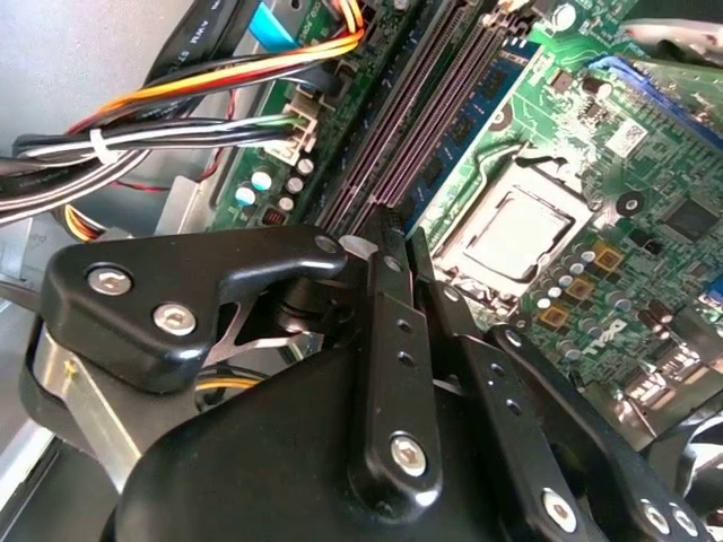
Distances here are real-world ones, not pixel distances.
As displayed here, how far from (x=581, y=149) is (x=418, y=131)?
0.069 m

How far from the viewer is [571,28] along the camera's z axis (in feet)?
0.516

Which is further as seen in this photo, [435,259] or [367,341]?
[435,259]

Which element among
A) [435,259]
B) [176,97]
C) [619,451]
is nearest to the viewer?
[619,451]

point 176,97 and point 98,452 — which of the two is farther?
point 176,97

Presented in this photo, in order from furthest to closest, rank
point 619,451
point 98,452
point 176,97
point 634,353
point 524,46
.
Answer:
1. point 634,353
2. point 524,46
3. point 176,97
4. point 619,451
5. point 98,452

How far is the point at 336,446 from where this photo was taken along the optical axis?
0.070 metres

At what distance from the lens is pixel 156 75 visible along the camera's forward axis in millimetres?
119

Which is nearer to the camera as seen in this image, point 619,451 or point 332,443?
point 332,443

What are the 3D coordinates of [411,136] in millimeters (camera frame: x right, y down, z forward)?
(20, -50, 169)

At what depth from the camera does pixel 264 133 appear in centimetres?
13.9

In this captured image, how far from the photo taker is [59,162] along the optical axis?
121 millimetres

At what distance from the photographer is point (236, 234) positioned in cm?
10.3

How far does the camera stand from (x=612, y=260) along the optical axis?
0.672 ft

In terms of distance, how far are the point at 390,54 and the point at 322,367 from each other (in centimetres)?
11.7

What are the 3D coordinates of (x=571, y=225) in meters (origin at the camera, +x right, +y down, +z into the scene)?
(0.091, -0.018, 0.193)

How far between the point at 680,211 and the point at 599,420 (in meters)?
0.140

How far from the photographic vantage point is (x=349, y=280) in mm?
119

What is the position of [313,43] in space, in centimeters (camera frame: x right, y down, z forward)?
(-1.6, -7.9, 15.8)

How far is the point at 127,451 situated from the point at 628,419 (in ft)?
0.867

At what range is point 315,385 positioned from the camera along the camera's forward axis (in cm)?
8.0
